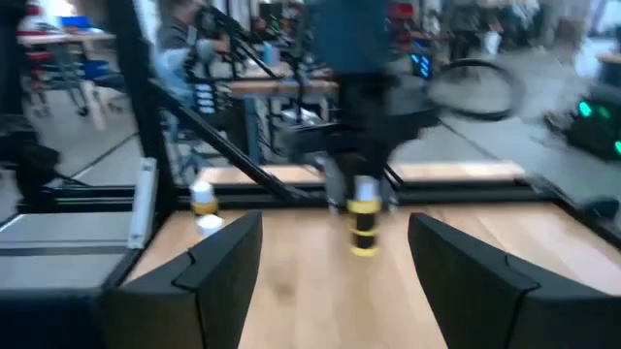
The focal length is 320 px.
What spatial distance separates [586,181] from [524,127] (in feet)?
4.280

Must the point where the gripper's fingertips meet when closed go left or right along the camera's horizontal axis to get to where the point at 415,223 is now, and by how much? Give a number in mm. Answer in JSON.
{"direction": "right", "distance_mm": 24}

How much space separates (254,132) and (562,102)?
164.74 inches

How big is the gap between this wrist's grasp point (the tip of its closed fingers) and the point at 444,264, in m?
0.037

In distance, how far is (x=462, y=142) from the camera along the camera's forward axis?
317.4 centimetres

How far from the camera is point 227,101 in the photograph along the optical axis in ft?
6.233

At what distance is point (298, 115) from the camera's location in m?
3.181

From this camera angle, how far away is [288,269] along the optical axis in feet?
1.461

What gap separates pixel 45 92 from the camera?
396.8 cm

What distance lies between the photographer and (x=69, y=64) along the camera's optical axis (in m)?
3.765

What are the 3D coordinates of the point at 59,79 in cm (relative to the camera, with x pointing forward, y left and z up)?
(385.1, 307.3, 113.2)

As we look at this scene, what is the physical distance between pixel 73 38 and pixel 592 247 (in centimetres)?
485.2

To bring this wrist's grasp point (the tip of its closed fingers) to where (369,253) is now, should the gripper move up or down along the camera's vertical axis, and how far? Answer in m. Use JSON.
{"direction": "down", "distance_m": 0.086}

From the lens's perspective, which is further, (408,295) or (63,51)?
(63,51)

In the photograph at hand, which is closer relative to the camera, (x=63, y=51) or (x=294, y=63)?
(x=294, y=63)

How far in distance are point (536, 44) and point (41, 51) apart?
6706mm

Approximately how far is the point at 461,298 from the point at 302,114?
10.623 ft

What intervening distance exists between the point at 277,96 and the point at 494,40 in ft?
15.666

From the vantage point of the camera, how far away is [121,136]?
3426 mm

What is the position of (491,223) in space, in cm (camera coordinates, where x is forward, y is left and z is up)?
(53.2, -31.0, -8.8)

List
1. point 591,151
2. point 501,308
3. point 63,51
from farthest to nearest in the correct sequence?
point 63,51, point 591,151, point 501,308

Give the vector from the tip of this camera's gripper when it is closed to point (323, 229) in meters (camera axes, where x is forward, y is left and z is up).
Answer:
(0.418, -0.014, -0.077)

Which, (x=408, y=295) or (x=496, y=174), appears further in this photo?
(x=496, y=174)

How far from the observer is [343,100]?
0.317 m

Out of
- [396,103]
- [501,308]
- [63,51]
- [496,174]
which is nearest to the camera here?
[501,308]

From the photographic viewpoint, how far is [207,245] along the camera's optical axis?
0.077m

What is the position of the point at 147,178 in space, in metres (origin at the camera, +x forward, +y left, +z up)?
(0.530, 0.272, -0.012)
